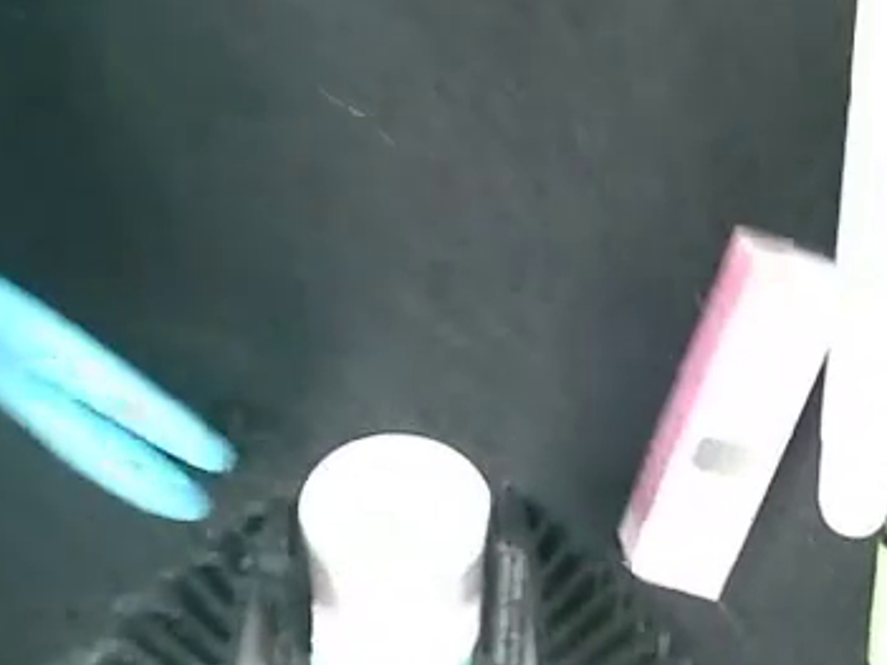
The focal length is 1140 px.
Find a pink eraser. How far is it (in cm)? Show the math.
Position in the image: (759, 347)
Endpoints: (664, 585), (798, 246)
Apparent span = sqrt((798 - 664)**2 + (585 - 246)**2) = 365 px
True span ~ 6.4 cm
Distance = focal length * true span / apparent span = 1140 * 6.4 / 365 = 20.0 cm
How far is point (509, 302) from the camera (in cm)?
19.6
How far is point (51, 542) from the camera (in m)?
0.217
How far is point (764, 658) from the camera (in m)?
0.217
